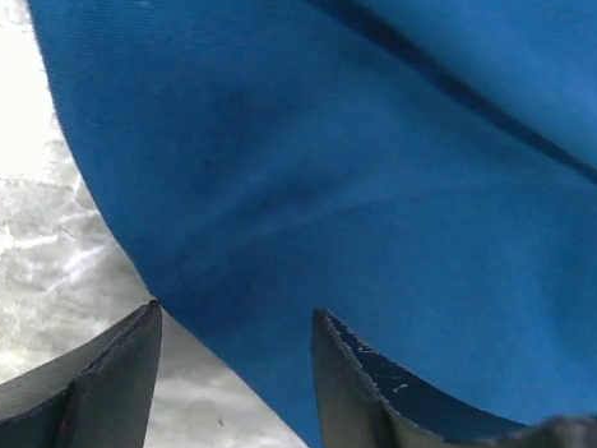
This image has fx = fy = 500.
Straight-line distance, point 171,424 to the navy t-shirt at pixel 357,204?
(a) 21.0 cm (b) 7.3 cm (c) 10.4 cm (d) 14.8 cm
c
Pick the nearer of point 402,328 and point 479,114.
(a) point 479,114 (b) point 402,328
a
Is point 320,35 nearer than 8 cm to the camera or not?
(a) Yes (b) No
b
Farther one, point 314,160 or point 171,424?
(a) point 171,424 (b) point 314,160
a
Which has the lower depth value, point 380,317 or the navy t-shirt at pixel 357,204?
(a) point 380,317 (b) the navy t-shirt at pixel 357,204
b
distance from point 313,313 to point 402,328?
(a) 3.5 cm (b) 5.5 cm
a
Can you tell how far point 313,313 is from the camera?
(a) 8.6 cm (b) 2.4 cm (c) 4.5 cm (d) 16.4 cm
d
